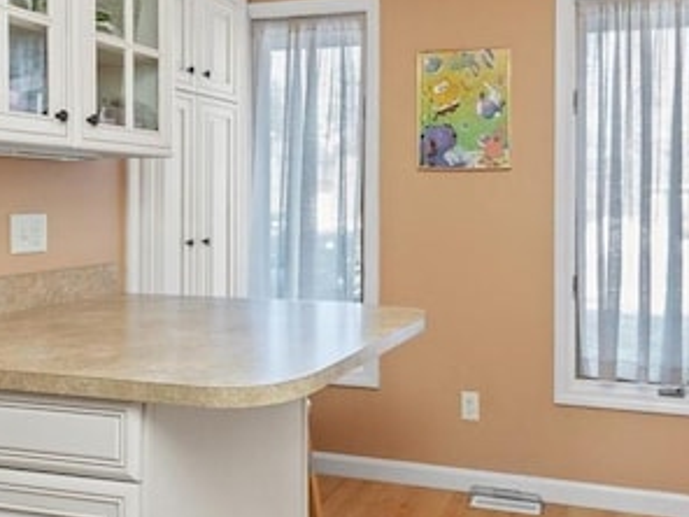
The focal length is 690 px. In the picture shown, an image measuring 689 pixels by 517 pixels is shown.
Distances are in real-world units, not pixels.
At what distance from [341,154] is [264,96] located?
50cm

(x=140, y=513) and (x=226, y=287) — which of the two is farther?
(x=226, y=287)

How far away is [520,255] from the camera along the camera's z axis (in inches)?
116

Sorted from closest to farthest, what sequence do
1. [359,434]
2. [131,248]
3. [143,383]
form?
[143,383], [131,248], [359,434]

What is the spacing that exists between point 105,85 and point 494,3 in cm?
168

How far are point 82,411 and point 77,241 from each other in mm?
1188

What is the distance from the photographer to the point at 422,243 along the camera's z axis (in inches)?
123

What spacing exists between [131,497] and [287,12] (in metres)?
2.54

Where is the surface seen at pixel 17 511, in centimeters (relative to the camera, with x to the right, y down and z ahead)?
(-63, 50, 154)

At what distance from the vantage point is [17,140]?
72.2 inches

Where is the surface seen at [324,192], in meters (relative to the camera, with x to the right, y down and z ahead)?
(-0.08, -0.33, 3.38)

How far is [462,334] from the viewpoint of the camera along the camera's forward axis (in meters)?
3.08

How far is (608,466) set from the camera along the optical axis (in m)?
2.83

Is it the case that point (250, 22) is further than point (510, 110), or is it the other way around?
point (250, 22)

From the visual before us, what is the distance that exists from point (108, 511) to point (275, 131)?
2.29 metres

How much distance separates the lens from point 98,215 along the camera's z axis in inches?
102

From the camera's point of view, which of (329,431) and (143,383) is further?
(329,431)

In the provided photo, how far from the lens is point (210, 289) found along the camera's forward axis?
10.6 feet

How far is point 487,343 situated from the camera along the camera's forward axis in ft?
9.95

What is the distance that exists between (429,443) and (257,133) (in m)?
1.70

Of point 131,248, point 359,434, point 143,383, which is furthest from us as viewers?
point 359,434

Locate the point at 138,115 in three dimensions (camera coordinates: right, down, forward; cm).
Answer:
(-62, -45, 222)

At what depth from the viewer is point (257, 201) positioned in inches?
138
